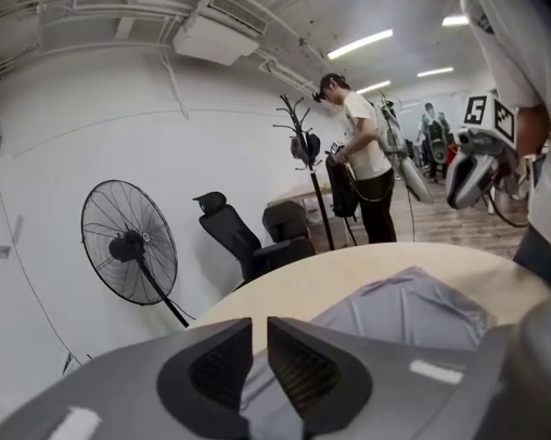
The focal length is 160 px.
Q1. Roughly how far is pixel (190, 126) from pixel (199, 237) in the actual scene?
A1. ~121.3 centimetres

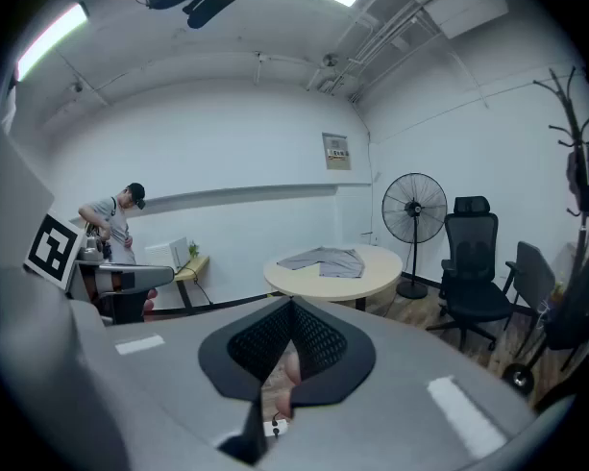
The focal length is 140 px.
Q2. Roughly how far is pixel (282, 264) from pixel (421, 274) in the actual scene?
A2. ~188.6 centimetres

